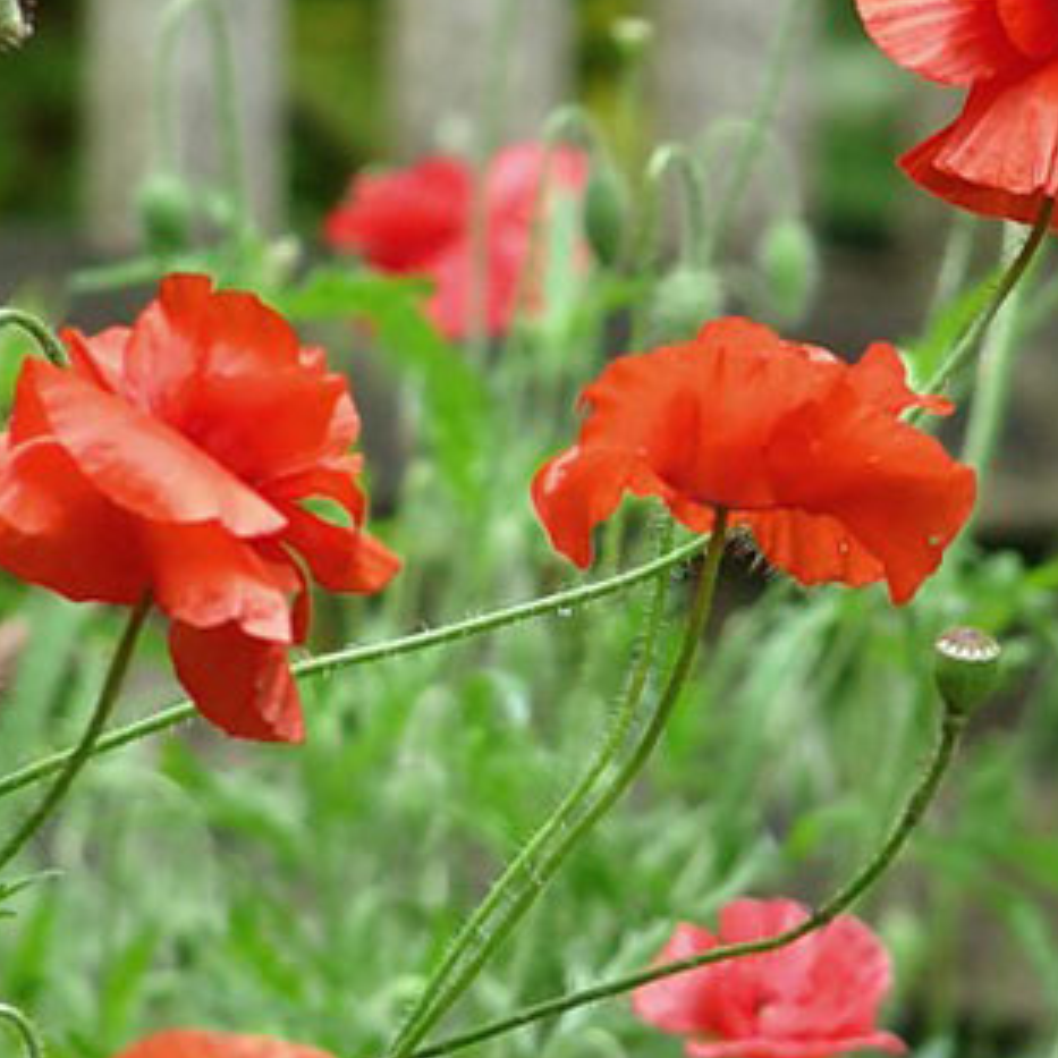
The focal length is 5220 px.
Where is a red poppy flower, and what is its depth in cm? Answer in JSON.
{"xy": [767, 457], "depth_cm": 84.6}
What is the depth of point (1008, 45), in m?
0.876
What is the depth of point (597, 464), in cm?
86.0
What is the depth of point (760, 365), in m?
0.843
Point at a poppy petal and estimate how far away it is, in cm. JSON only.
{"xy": [927, 15], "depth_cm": 87.3}
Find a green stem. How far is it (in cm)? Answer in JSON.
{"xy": [358, 661], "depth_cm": 86.2}
